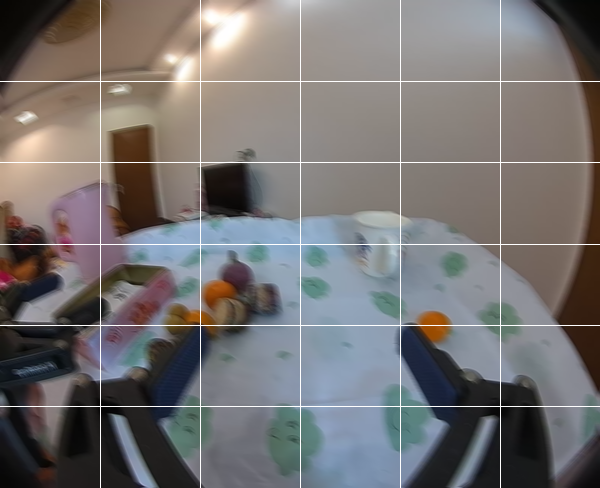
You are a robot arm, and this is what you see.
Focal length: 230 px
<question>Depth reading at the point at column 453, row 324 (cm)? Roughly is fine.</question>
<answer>25 centimetres</answer>
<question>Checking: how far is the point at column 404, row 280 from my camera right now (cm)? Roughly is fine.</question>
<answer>36 centimetres</answer>
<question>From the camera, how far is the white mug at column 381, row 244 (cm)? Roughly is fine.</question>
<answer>35 centimetres</answer>
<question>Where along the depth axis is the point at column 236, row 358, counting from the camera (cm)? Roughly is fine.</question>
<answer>23 centimetres</answer>
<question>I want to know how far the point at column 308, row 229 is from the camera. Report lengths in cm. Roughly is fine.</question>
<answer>49 centimetres</answer>
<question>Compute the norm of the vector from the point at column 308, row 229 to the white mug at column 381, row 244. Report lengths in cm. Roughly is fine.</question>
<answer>18 centimetres</answer>
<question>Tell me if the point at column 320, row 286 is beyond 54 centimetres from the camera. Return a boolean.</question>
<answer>false</answer>
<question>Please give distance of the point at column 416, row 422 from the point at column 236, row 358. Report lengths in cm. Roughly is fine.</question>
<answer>19 centimetres</answer>
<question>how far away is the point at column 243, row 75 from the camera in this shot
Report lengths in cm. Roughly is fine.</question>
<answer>155 centimetres</answer>
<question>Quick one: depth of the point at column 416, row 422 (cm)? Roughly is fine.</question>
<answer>14 centimetres</answer>
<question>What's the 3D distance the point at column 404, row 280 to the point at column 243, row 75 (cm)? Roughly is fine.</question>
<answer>220 centimetres</answer>
